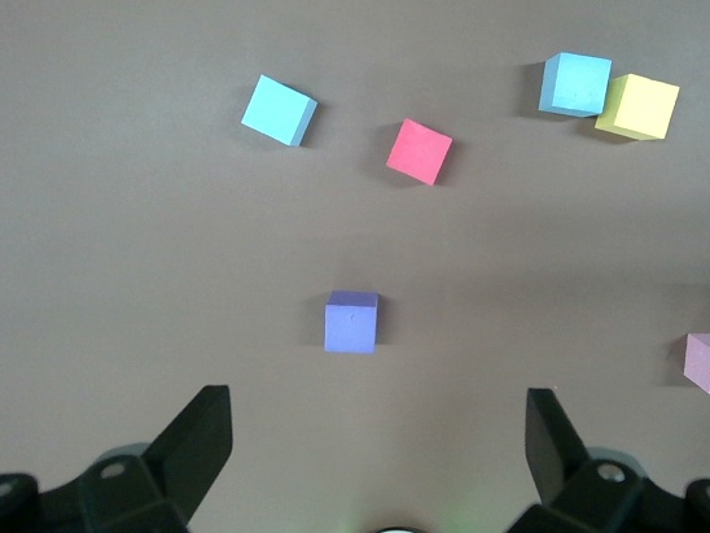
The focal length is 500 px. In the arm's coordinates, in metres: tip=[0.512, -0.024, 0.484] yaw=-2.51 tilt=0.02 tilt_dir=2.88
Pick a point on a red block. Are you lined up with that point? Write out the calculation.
Red block: at (419, 153)
Going straight down, the gripper lands at: (397, 235)
Gap right in the image ~ 0.028 m
Gap up in the image ~ 0.103 m
Image right, in the arm's axes = (cos(yaw), sin(yaw)) = (cos(-2.51), sin(-2.51)) = (-0.807, -0.590)
Image up, in the arm's axes = (-sin(yaw), cos(yaw)) = (0.590, -0.807)
Move = gap right * image right + gap up * image up = 0.028 * (-0.807, -0.590) + 0.103 * (0.590, -0.807) = (0.038, -0.100) m
Target = tip + move = (0.512, -0.024) + (0.038, -0.100) = (0.550, -0.124) m
Distance to move = sqrt(0.038**2 + (-0.100)**2) = 0.107 m
Lined up (within 0.02 m)? 0.107 >= 0.02, so no
